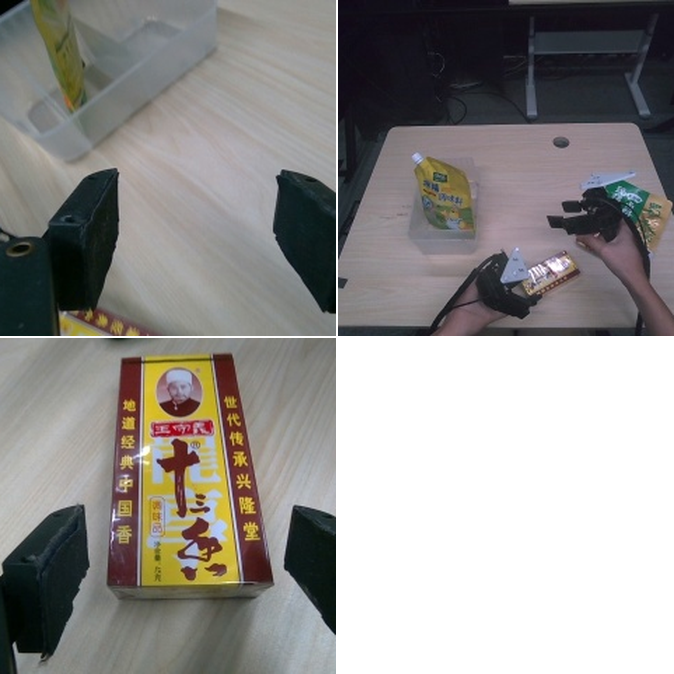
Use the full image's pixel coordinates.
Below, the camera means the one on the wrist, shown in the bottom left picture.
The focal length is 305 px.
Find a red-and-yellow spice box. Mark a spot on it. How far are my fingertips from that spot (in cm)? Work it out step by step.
Where the fingertips would meet: at (187, 526), depth ≈ 11.4 cm
Red-and-yellow spice box: at (189, 471), depth ≈ 12.5 cm
Forward = object depth - fingertip depth = 12.5 - 11.4 = 1.1 cm
Right of the fingertips ≈ 0.2 cm
Down from the fingertips ≈ -2.2 cm
Distance = sqrt(forward^2 + right^2 + down^2) = sqrt(1.1^2 + 0.2^2 + (-2.2)^2) = 2.5 cm
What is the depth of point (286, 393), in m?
0.18
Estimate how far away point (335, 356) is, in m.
0.19
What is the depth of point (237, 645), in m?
0.12
